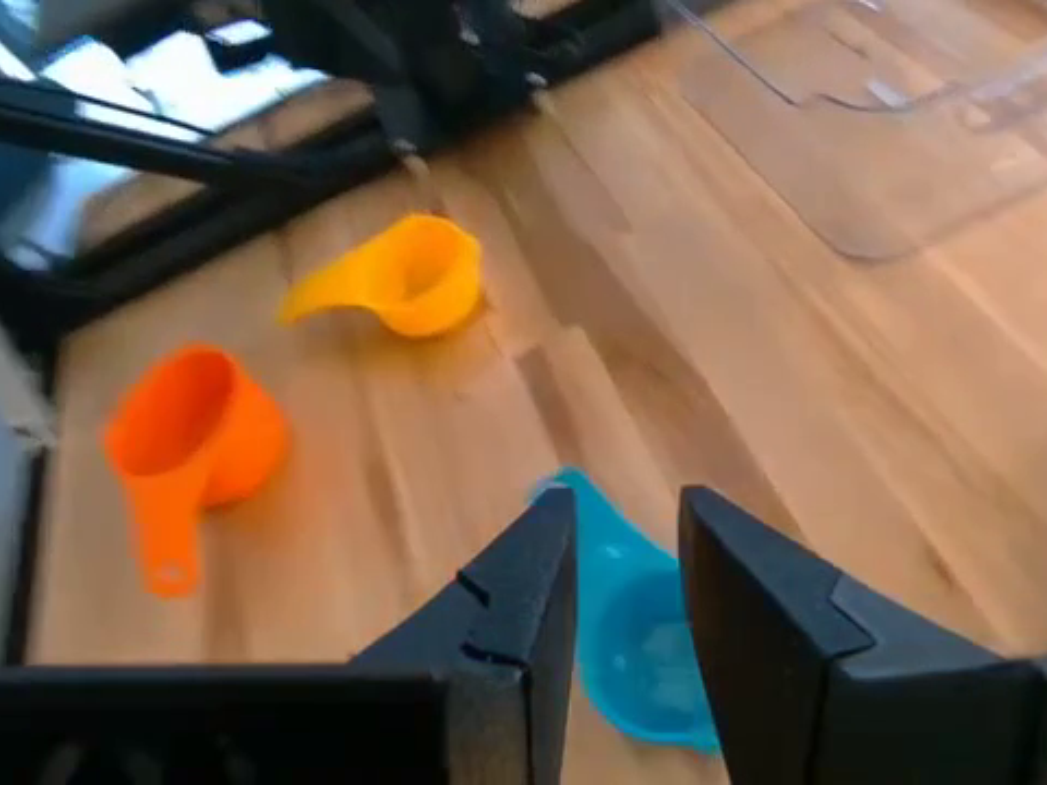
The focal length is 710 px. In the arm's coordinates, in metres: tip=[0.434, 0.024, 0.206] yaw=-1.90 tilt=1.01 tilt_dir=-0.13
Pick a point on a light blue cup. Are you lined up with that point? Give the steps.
Light blue cup: pixel (633, 633)
Going straight down, the gripper lands at: (756, 744)
Offset right in the image ~ -0.042 m
Offset up in the image ~ 0.040 m
Image right, in the arm's axes = (cos(yaw), sin(yaw)) = (cos(-1.90), sin(-1.90)) = (-0.323, -0.946)
Image up, in the arm's axes = (-sin(yaw), cos(yaw)) = (0.946, -0.323)
Move = offset right * image right + offset up * image up = -0.042 * (-0.323, -0.946) + 0.040 * (0.946, -0.323) = (0.051, 0.027) m
Target = tip + move = (0.434, 0.024) + (0.051, 0.027) = (0.485, 0.051) m
Length of the move = sqrt(0.051**2 + 0.027**2) = 0.058 m
Lined up (within 0.02 m)? 0.058 >= 0.02, so no
